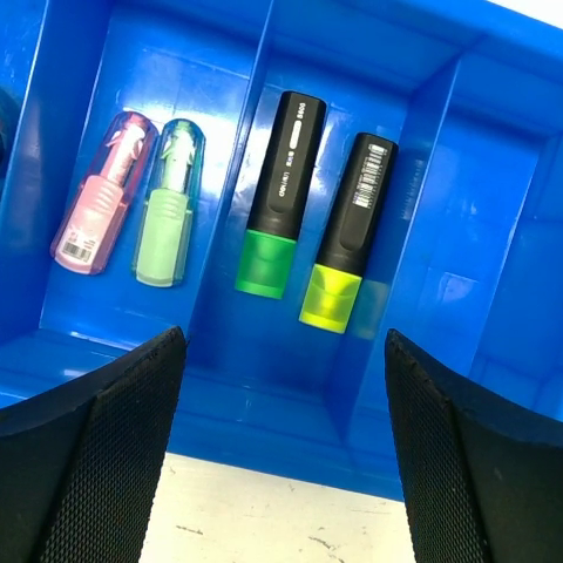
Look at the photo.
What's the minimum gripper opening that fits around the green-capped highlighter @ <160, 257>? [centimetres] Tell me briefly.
The green-capped highlighter @ <160, 257> is approximately 2.4 centimetres in width.
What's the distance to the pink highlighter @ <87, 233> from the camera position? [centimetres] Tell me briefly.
The depth of the pink highlighter @ <87, 233> is 22.7 centimetres.
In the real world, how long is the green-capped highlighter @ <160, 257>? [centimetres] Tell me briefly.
At full length, the green-capped highlighter @ <160, 257> measures close to 8.5 centimetres.
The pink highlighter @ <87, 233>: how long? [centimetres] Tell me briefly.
The physical length of the pink highlighter @ <87, 233> comes to roughly 8.5 centimetres.
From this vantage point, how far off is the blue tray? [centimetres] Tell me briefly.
From where the picture was taken, the blue tray is about 25.5 centimetres away.
